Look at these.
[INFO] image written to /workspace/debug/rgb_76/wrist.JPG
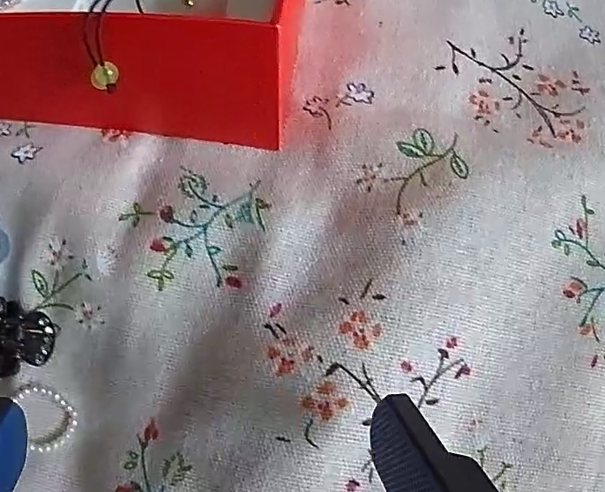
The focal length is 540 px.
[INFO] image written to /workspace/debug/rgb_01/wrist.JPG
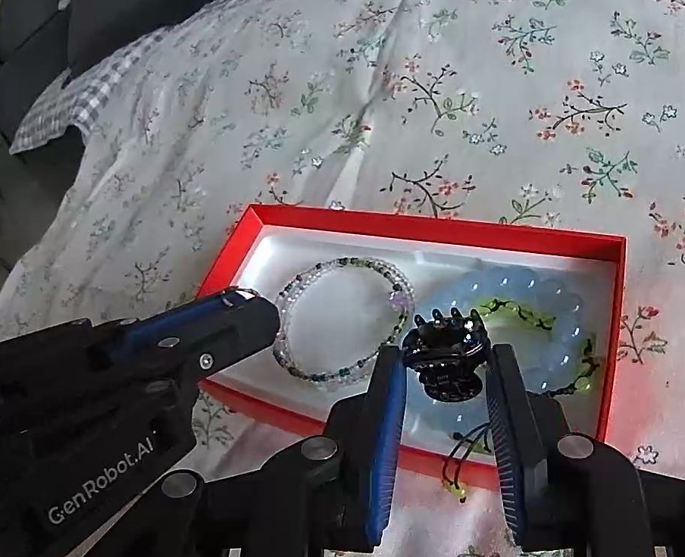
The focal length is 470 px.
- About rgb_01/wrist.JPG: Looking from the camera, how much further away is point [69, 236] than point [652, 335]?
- 0.292 meters
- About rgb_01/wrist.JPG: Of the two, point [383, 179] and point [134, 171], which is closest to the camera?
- point [383, 179]
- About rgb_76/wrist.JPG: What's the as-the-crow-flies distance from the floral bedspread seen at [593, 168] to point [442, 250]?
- 0.064 meters
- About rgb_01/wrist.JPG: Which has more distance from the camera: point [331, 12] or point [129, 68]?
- point [129, 68]
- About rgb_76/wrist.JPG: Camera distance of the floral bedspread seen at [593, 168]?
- 0.160 meters
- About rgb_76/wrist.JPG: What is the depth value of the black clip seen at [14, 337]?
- 0.134 meters
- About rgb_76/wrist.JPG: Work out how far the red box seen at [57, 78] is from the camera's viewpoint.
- 0.139 meters
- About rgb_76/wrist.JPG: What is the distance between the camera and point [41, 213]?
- 0.154 meters
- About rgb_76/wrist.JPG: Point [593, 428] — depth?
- 0.137 meters
